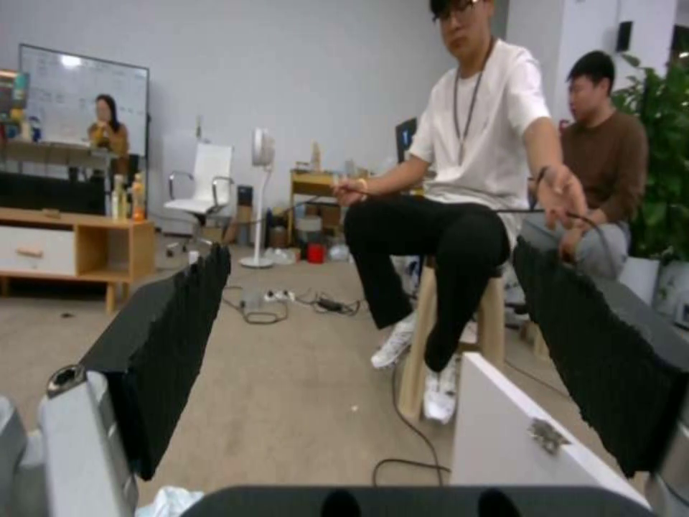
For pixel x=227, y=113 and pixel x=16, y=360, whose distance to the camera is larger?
pixel x=227, y=113

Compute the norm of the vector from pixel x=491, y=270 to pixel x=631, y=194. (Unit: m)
1.34

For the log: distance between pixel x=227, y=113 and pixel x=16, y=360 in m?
4.01

